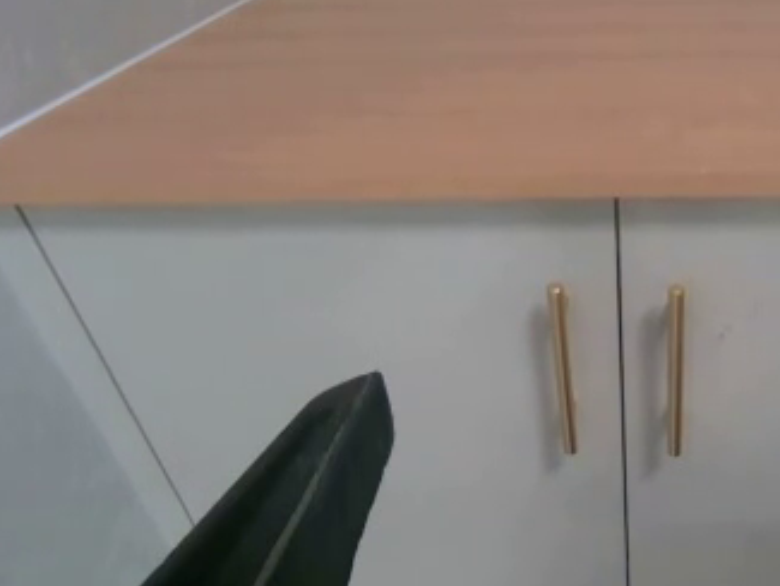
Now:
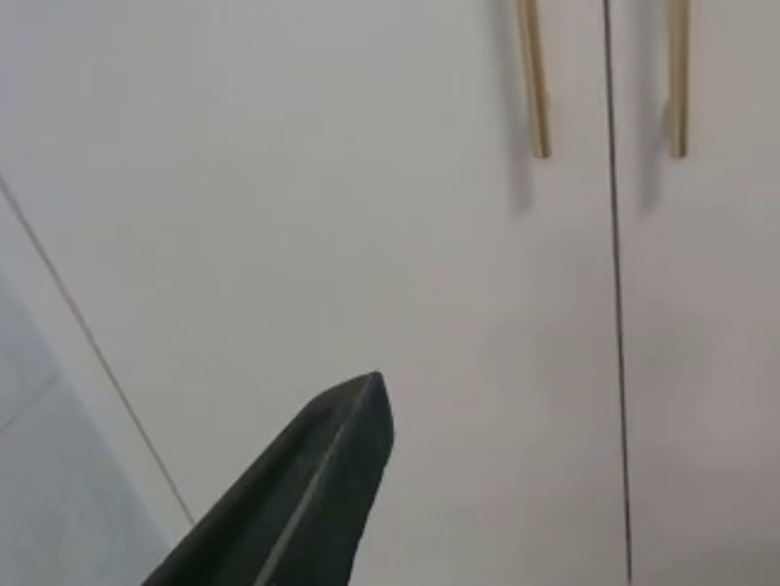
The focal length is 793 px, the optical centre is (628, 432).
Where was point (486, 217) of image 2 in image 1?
[523, 474]
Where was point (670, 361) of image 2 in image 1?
[667, 565]
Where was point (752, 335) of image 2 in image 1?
[732, 549]
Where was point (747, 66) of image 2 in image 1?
[727, 389]
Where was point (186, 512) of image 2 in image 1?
out of view
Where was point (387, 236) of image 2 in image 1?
[445, 485]
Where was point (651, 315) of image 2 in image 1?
[652, 536]
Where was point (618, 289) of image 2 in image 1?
[625, 519]
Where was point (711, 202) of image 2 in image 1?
[700, 469]
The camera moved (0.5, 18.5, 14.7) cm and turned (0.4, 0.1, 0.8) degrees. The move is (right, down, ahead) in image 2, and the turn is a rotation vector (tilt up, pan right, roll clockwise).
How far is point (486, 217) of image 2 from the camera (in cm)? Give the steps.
Same point in image 1: (523, 474)
Lens distortion: small
With the camera's turn undone = (523, 474) rotated by (-0.4, -0.1, -0.8) degrees = (522, 481)
Disparity in y = 481 − 217 = 264 px
Pixels from centre = 481 − 432 = 49 px
Depth = (focal length × move down − pixels from centre × move ahead) ÷ disparity = (793 × 18.5 − 49 × 14.7) ÷ 264 = (14670.5 − 720.3) ÷ 264 = 13950.2 ÷ 264 = 52.8 cm
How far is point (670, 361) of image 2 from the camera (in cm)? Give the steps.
Same point in image 1: (667, 565)
Lens distortion: small
With the camera's turn undone = (667, 565) rotated by (-0.4, -0.1, -0.8) degrees = (668, 570)
Disparity in y = 570 − 361 = 209 px
Pixels from centre = 570 − 432 = 138 px
Depth = (focal length × move down − pixels from centre × move ahead) ÷ disparity = (793 × 18.5 − 138 × 14.7) ÷ 209 = (14670.5 − 2028.6) ÷ 209 = 12641.9 ÷ 209 = 60.5 cm
